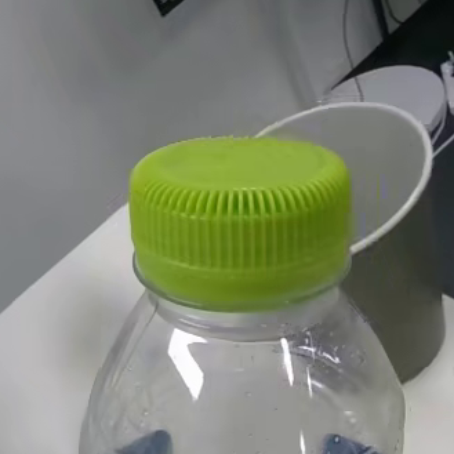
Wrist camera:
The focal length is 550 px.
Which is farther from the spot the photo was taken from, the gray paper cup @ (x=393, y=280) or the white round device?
The white round device is more distant.
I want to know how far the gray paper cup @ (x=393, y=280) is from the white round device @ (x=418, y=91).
I'd say 75.9 inches.
